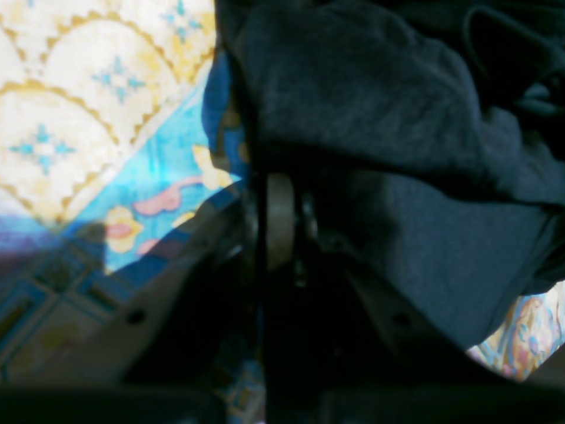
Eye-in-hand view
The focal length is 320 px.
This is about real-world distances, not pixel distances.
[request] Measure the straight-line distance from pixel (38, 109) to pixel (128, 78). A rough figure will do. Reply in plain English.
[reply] The estimated distance from pixel (128, 78) to pixel (38, 109) is 1 inch.
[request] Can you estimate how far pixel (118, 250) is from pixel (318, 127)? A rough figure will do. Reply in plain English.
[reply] A straight line from pixel (318, 127) to pixel (118, 250) would be 3 inches long.
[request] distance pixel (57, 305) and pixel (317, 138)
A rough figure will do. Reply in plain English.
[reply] Pixel (57, 305) and pixel (317, 138) are 4 inches apart.
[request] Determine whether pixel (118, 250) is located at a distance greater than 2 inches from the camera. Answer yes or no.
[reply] Yes.
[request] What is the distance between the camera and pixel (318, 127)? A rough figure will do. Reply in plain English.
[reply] In camera coordinates, pixel (318, 127) has a depth of 4 inches.
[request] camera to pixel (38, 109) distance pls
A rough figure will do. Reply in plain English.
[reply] Pixel (38, 109) is at a depth of 3 inches.
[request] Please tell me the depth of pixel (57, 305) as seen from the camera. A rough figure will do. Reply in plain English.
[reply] The depth of pixel (57, 305) is 3 inches.
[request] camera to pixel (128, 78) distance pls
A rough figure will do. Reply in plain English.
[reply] Pixel (128, 78) sits 4 inches from the camera.
